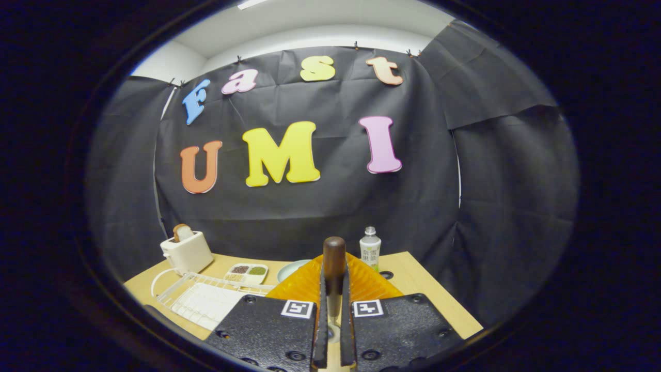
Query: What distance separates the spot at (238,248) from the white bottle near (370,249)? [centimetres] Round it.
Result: 66
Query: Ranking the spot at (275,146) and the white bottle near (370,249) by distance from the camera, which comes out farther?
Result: spot at (275,146)
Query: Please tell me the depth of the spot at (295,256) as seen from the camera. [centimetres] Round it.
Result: 71
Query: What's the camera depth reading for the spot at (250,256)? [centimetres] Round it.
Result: 70
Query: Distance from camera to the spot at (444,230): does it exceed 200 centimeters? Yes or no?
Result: no
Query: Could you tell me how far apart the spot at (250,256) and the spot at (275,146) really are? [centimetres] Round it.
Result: 63
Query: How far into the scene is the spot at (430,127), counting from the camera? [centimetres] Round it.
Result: 69
